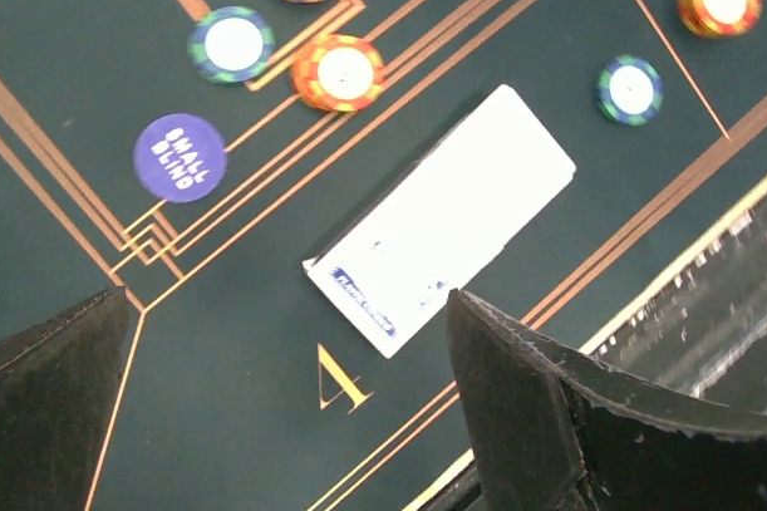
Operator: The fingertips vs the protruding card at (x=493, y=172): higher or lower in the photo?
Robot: Lower.
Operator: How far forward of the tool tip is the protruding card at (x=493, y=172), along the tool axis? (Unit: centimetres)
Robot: 13.7 centimetres.
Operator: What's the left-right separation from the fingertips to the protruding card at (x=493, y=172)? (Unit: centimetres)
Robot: Right by 10.8 centimetres.
